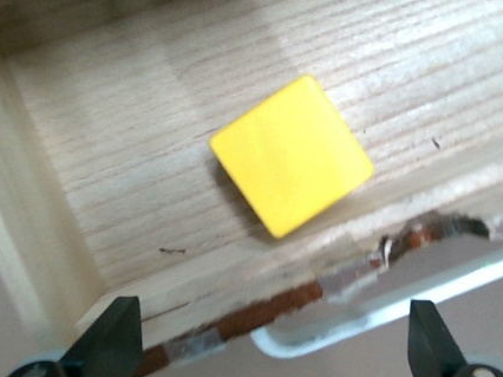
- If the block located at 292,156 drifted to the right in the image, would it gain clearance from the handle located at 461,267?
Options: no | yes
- no
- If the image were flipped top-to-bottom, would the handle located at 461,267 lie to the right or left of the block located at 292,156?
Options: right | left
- right
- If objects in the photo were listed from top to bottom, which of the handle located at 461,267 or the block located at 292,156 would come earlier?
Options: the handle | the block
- the block
